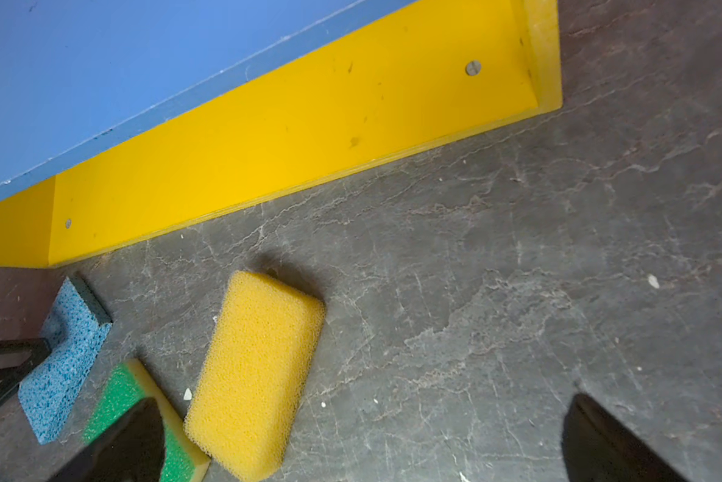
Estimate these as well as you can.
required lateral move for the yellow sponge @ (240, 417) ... Left.
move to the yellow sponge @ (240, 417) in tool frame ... Left 78 millimeters; down 154 millimeters; forward 116 millimeters.
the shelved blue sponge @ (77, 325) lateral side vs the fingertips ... Left.
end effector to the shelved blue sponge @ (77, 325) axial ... 227 millimeters.
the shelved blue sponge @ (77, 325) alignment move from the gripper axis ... Left 264 millimeters; down 188 millimeters.
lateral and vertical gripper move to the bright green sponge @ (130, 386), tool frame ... Left 183 millimeters; down 189 millimeters.
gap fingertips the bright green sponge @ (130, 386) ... 311 millimeters.
